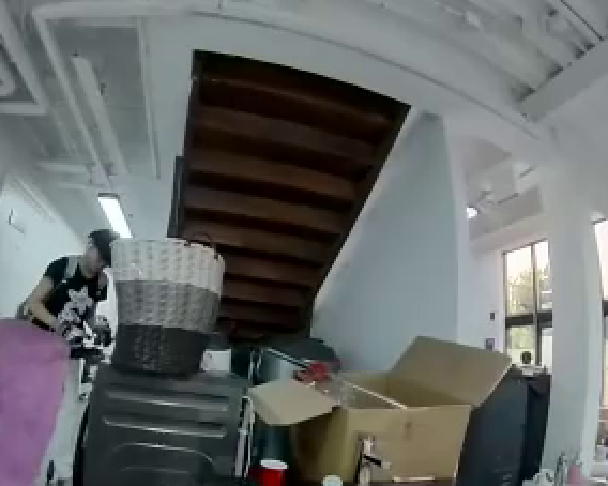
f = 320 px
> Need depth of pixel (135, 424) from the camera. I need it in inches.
31.8 in.
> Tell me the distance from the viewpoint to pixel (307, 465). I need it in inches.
40.7 in.
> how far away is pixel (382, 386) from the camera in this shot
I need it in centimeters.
152.5 cm.
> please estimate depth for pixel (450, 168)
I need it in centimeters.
178.7 cm.
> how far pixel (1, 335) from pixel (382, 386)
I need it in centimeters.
164.0 cm.
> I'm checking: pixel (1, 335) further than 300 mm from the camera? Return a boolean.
False
